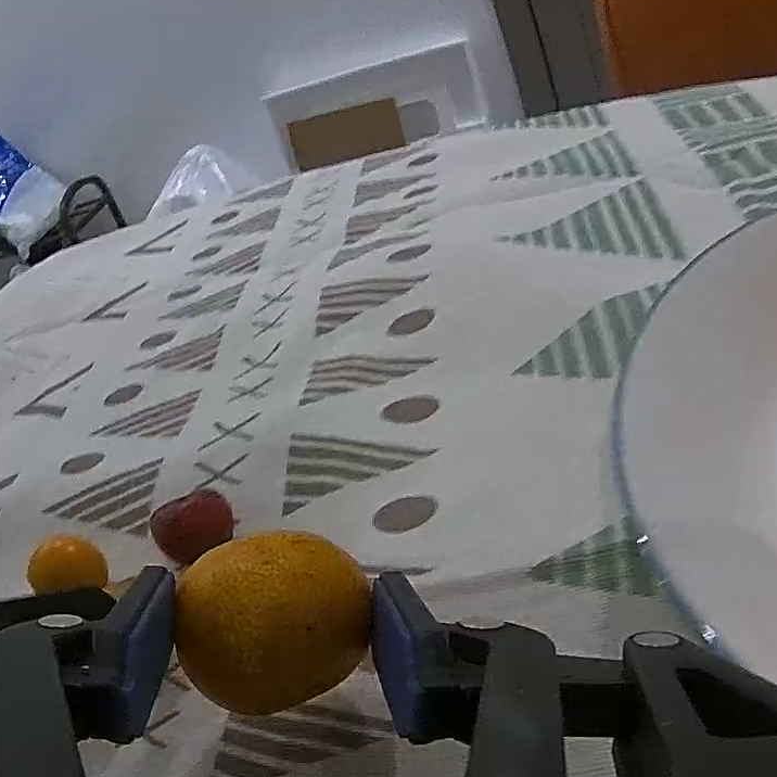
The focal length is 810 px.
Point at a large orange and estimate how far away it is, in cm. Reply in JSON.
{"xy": [271, 621], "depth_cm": 12.0}
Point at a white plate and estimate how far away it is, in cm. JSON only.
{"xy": [776, 371], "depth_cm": 18.6}
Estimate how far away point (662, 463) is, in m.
0.158
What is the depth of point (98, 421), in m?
0.331
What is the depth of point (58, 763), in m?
0.064
